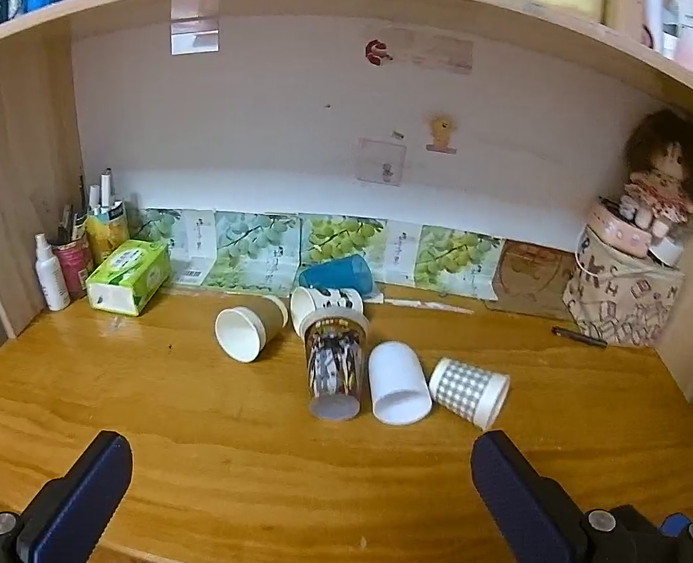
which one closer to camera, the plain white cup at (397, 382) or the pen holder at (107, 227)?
plain white cup

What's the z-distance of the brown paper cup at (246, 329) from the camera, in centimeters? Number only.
49

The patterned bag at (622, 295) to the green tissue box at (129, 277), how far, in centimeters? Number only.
78

